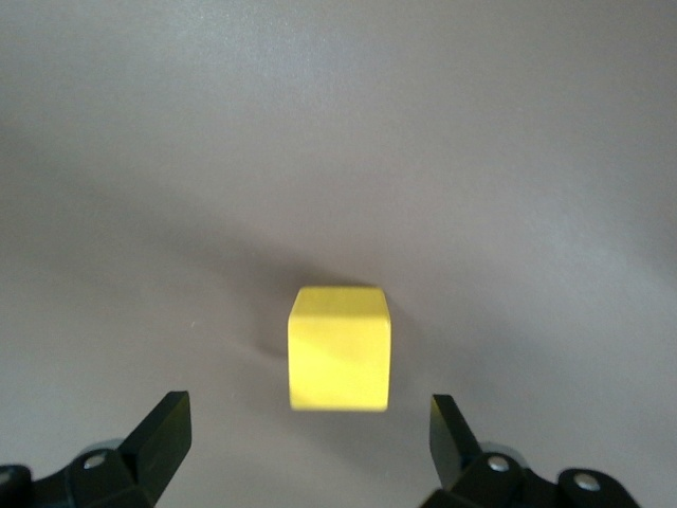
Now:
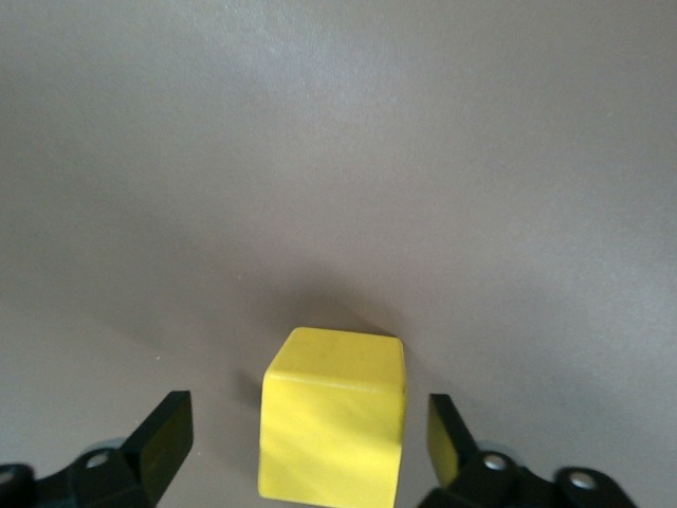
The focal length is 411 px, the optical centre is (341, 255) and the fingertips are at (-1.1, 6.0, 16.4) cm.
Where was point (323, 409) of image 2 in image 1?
[332, 340]
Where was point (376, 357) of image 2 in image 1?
[365, 302]
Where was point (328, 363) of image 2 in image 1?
[332, 309]
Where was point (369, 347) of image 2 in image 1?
[359, 296]
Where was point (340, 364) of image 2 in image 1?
[340, 308]
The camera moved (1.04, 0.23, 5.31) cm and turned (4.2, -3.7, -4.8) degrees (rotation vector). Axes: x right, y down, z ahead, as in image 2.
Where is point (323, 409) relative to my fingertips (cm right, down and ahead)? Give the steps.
Match in image 1: (332, 340)
Lens distortion: small
Without the rotation = (332, 340) rotated by (-4.2, 3.7, 4.8) degrees = (350, 372)
Parallax in y = 372 - 409 = -37 px
Pixels from centre = 372 - 255 = 117 px
Depth = (focal length × move down - pixels from centre × move ahead) / parallax = (411 × 0.23 - 117 × 5.31) / (-37) = (94.53 - 621.27) / (-37) = -526.74 / (-37) = 14.2 cm
Right of the camera = (x - centre x) × depth / focal length = (323 - 341) × 14.2 / 411 = -0.6 cm
Down from the camera = (y - centre y) × depth / focal length = (409 - 255) × 14.2 / 411 = 5.3 cm
From the fingertips = (right, down, depth) - fingertips = (-0.6, 5.3, 14.2) - (-1.1, 6.0, 16.4) = (0.5, -0.7, -2.2) cm
Between the fingers? yes
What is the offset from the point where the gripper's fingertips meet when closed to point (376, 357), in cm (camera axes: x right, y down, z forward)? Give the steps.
Match in image 1: (365, 302)
Lens distortion: small
Without the rotation = (365, 302) rotated by (-4.2, 3.7, 4.8) degrees = (387, 336)
Parallax in y = 336 - 357 = -21 px
Pixels from centre = 336 - 255 = 81 px
Depth = (focal length × move down - pixels from centre × move ahead) / parallax = (411 × 0.23 - 81 × 5.31) / (-21) = (94.53 - 430.11) / (-21) = -335.58 / (-21) = 16.0 cm
Right of the camera = (x - centre x) × depth / focal length = (376 - 341) × 16.0 / 411 = 1.4 cm
Down from the camera = (y - centre y) × depth / focal length = (357 - 255) × 16.0 / 411 = 4.0 cm
From the fingertips = (right, down, depth) - fingertips = (1.4, 4.0, 16.0) - (-1.1, 6.0, 16.4) = (2.5, -2.0, -0.4) cm
Between the fingers? no
